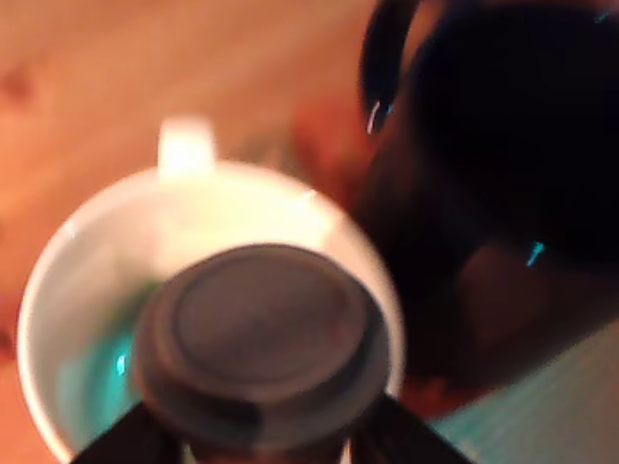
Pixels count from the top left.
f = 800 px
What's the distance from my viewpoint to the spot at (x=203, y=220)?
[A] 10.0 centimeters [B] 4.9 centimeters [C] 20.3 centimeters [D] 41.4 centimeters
C
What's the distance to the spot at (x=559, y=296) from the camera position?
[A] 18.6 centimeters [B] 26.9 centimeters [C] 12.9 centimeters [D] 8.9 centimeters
A
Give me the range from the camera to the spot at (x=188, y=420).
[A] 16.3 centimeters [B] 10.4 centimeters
B
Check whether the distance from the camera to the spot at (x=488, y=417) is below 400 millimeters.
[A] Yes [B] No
A
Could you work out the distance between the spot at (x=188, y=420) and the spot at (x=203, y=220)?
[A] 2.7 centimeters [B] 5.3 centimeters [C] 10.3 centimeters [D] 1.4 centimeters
C
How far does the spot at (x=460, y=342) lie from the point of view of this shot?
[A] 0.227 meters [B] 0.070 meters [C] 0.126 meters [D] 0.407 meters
A
